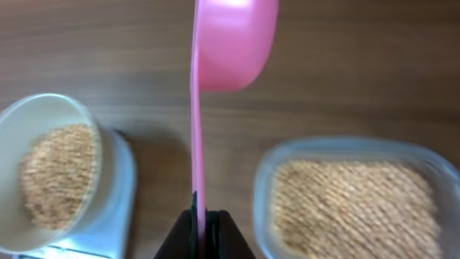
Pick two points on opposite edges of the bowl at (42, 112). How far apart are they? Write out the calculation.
Real size ≈ 16.5 cm
Edge pixels: (6, 252), (59, 95)
Apparent size = √((59 − 6)² + (252 − 95)²) = 166 px
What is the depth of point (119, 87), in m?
0.429
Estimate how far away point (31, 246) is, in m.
0.286
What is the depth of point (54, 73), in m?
0.476
